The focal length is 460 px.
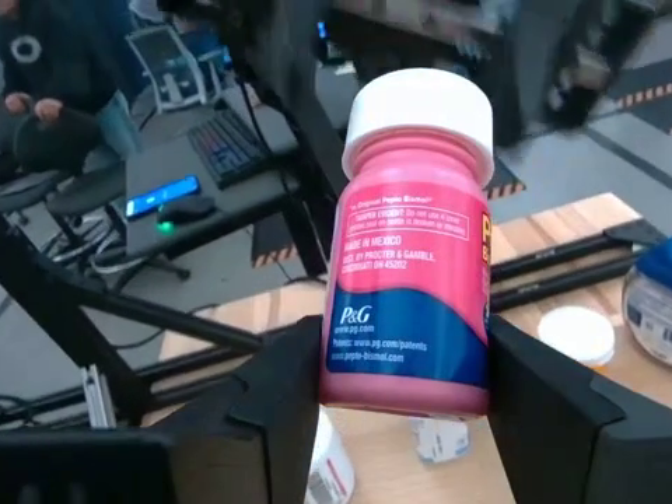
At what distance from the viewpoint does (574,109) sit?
206mm

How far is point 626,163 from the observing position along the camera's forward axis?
2263mm

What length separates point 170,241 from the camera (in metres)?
0.865

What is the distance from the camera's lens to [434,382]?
0.269ft

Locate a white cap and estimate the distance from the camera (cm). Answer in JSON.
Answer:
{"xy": [574, 332], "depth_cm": 28.3}

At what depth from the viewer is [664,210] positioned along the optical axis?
1903mm

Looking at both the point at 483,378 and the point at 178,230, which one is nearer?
the point at 483,378

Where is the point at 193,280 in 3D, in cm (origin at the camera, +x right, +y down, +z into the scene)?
(-71.6, 14.6, 233.4)

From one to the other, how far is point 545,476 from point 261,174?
947 mm

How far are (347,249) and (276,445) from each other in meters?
0.044

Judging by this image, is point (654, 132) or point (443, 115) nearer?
point (443, 115)

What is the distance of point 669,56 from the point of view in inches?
122.64

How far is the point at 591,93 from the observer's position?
0.659 feet

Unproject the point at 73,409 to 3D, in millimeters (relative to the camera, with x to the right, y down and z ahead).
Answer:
(-366, 220, 646)

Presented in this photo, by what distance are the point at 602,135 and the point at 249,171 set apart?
2.383 meters

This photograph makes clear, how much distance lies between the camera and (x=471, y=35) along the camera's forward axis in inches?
7.41

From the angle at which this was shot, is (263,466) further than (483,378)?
No

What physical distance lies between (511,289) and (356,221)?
547mm

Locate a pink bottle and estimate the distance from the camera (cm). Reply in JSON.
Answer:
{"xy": [409, 266], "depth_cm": 9.0}
